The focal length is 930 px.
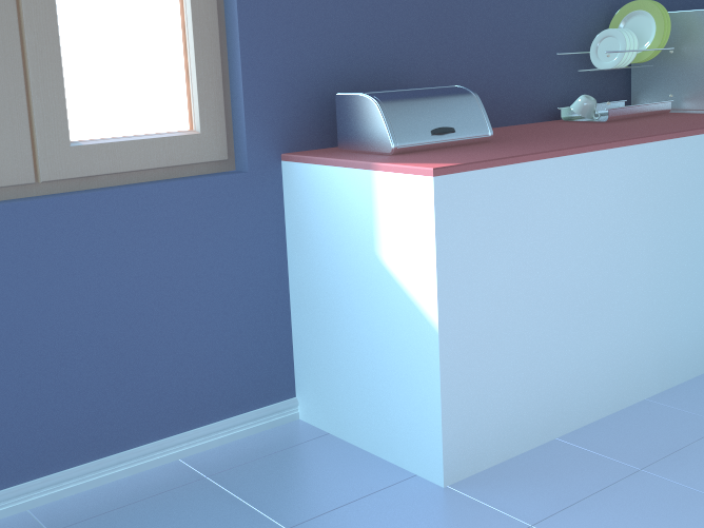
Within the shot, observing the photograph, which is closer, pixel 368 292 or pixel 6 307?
pixel 6 307

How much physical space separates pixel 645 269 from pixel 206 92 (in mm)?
1290

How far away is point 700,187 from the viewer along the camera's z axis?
8.86 ft

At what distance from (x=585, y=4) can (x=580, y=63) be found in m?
0.20

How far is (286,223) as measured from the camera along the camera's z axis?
2544 mm

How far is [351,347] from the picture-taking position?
2.40 m

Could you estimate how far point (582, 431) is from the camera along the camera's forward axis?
2475 millimetres

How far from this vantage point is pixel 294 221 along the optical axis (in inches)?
98.8

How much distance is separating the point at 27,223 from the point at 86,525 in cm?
69

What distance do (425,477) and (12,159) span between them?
1.21m

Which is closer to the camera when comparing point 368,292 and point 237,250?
point 368,292

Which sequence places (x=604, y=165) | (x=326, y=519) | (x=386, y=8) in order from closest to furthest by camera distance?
(x=326, y=519) < (x=604, y=165) < (x=386, y=8)

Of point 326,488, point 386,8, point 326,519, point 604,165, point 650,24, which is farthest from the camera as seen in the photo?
point 650,24

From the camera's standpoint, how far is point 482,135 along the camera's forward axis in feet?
8.23

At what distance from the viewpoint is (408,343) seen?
222 centimetres

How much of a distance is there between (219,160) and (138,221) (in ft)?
0.95

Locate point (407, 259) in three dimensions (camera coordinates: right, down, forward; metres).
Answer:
(0.13, -0.01, 2.16)

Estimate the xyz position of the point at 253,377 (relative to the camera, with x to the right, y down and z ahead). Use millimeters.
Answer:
(-267, 307, 2558)

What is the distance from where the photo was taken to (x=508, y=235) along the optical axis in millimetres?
2220

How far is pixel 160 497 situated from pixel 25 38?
1102mm

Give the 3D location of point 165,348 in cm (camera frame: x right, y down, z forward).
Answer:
(-47, 21, 238)

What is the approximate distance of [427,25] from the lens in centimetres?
276

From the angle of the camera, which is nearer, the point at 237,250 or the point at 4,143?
the point at 4,143
